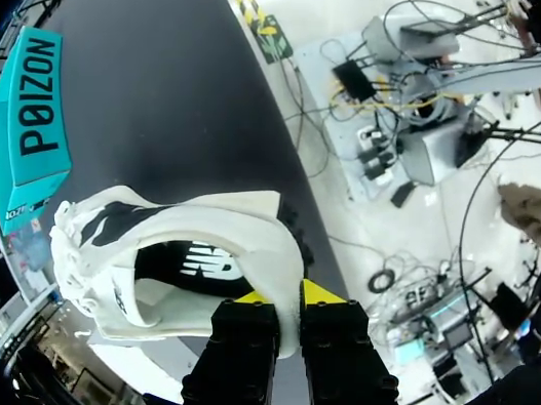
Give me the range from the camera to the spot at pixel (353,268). about 118.4 cm
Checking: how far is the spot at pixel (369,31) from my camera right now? about 65.5 cm
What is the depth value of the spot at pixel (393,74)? about 71.1 cm
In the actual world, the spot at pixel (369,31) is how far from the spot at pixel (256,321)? about 107.4 cm
